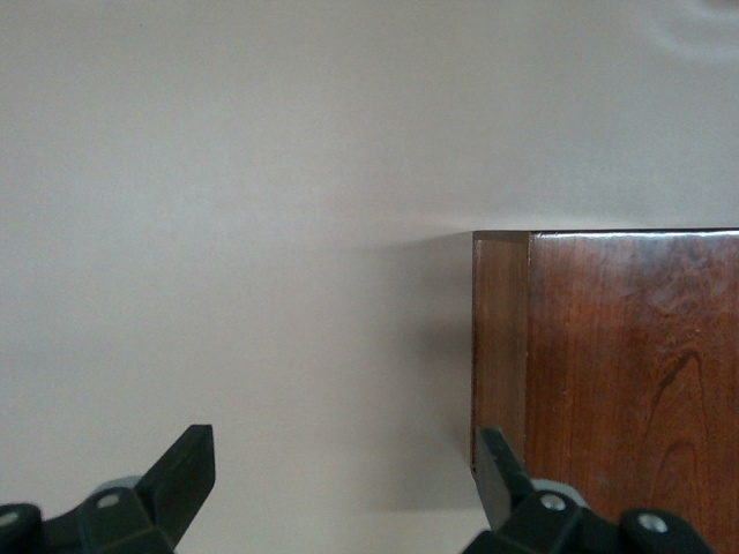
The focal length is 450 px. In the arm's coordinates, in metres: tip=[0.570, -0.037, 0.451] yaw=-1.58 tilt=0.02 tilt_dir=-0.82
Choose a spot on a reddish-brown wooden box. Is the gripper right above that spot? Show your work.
Reddish-brown wooden box: at (606, 331)
Where the gripper would land: (361, 302)
Offset right in the picture ≈ 0.231 m
Offset up in the picture ≈ -0.007 m
Picture right, in the arm's axes = (cos(yaw), sin(yaw)) = (cos(-1.58), sin(-1.58)) = (-0.009, -1.000)
Picture up, in the arm's axes = (-sin(yaw), cos(yaw)) = (1.000, -0.009)
Move = offset right * picture right + offset up * picture up = 0.231 * (-0.009, -1.000) + (-0.007) * (1.000, -0.009) = (-0.009, -0.231) m
Goal = tip + move = (0.570, -0.037) + (-0.009, -0.231) = (0.561, -0.268) m
Distance to move = sqrt((-0.009)^2 + (-0.231)^2) = 0.231 m
Lined up (within 0.02 m)? 0.231 >= 0.02, so no
